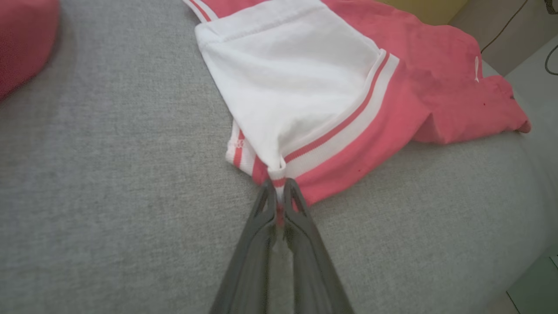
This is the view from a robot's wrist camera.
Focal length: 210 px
Input: How far from the camera would you say the surface at (396, 120) is?
A) 22.9 cm B) 13.8 cm C) 37.8 cm D) 8.4 cm
Output: B) 13.8 cm
Input: How far from the camera would you say the surface at (389, 80) is?
A) 7.1 cm B) 15.2 cm C) 10.4 cm
Output: B) 15.2 cm
Input: How far from the camera would you say the surface at (184, 175) is?
A) 10.3 cm B) 1.2 cm C) 2.5 cm D) 5.1 cm
Output: A) 10.3 cm
Input: How far from the camera would you say the surface at (361, 14) is?
A) 40.0 cm B) 26.7 cm
Output: B) 26.7 cm
Input: How far from the camera would you say the surface at (121, 80) is?
A) 11.3 cm B) 68.5 cm C) 20.6 cm D) 37.6 cm
Output: A) 11.3 cm
Input: How far from the camera would you say the surface at (504, 175) is?
A) 37.2 cm B) 63.7 cm C) 21.7 cm
Output: C) 21.7 cm
Input: What's the length of the vector from the surface at (361, 14) to the surface at (184, 175)?
A) 17.0 cm B) 30.0 cm
Output: B) 30.0 cm
